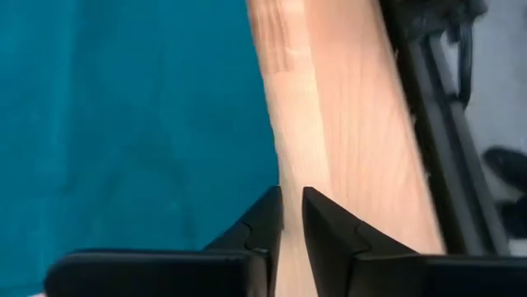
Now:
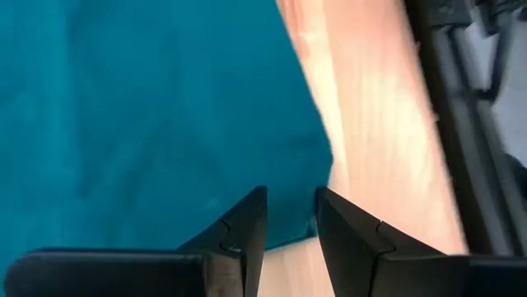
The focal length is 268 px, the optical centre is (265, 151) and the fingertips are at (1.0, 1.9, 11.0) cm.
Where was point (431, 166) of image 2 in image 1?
[408, 162]
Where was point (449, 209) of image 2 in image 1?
[424, 202]
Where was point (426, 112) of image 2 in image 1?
[402, 114]
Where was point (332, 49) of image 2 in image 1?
[314, 62]
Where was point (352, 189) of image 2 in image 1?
[333, 188]
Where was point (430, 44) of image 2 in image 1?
[407, 55]
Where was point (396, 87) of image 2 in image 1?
[375, 92]
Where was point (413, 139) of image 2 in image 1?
[391, 138]
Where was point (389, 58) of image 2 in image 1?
[368, 68]
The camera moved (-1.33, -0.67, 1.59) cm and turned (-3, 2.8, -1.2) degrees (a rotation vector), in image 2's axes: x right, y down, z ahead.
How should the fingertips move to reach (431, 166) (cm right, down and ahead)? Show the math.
Match in image 1: (408, 162)
Lens distortion: small
Corrected for the turn = (408, 162) rotated by (3, -2.8, 1.2) degrees = (391, 151)
Disparity in x = 391 - 431 = -40 px
Pixels from centre = 391 - 265 = 126 px
Depth = (focal length * move right - pixels from centre * move ahead) / disparity = (268 * (-1.33) - 126 * 1.59) / (-40) = (-356.44 - 200.34) / (-40) = -556.78 / (-40) = 13.9 cm
Right of the camera = (x - centre x) * depth / focal length = (431 - 265) * 13.9 / 268 = 8.6 cm
Down from the camera = (y - centre y) * depth / focal length = (166 - 151) * 13.9 / 268 = 0.8 cm
From the fingertips = (right, down, depth) - fingertips = (8.6, 0.8, 13.9) - (1.0, 1.9, 11.0) = (7.6, -1.1, 2.9) cm
Would the fingertips close on that exact spot? no
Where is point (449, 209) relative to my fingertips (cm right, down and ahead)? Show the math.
Match in image 1: (424, 202)
Lens distortion: small
Corrected for the turn = (424, 202) rotated by (3, -2.8, 1.2) degrees = (405, 189)
Disparity in x = 405 - 449 = -44 px
Pixels from centre = 405 - 265 = 140 px
Depth = (focal length * move right - pixels from centre * move ahead) / disparity = (268 * (-1.33) - 140 * 1.59) / (-44) = (-356.44 - 222.6) / (-44) = -579.04 / (-44) = 13.2 cm
Right of the camera = (x - centre x) * depth / focal length = (449 - 265) * 13.2 / 268 = 9.1 cm
Down from the camera = (y - centre y) * depth / focal length = (209 - 151) * 13.2 / 268 = 2.9 cm
From the fingertips = (right, down, depth) - fingertips = (9.1, 2.9, 13.2) - (1.0, 1.9, 11.0) = (8.1, 1.0, 2.2) cm
Would the fingertips close on that exact spot? no
